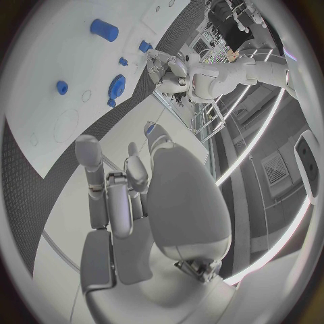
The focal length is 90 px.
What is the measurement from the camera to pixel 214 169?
166.0cm

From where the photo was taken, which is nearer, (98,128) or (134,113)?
(98,128)

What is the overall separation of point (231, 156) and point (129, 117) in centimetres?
206.9

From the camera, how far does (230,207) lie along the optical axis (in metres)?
1.304

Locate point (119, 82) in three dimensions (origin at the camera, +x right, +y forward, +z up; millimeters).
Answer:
(-103, 195, 168)

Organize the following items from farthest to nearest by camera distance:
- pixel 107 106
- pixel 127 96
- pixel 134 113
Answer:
pixel 134 113, pixel 127 96, pixel 107 106

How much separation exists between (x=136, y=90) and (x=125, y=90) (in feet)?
0.436

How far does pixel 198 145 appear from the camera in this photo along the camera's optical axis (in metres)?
1.106

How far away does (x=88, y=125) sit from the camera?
197 mm

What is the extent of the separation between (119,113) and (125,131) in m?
0.533

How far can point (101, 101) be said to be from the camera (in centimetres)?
19.5

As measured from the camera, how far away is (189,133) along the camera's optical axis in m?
1.061

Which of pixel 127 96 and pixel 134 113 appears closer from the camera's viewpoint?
pixel 127 96

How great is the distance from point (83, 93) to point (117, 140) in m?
0.806

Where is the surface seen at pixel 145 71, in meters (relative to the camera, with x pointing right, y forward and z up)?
(-0.057, 0.319, 0.311)

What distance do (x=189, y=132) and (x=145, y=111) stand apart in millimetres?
551

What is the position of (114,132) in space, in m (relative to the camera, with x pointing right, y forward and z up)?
(-0.447, 0.857, 0.244)

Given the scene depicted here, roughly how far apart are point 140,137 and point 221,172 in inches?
70.30

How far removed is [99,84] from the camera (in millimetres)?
146

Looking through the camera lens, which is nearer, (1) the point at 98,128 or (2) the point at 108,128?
(1) the point at 98,128

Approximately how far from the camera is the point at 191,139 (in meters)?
1.075

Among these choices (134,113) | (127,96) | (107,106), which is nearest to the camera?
(107,106)

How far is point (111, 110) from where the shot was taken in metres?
0.293
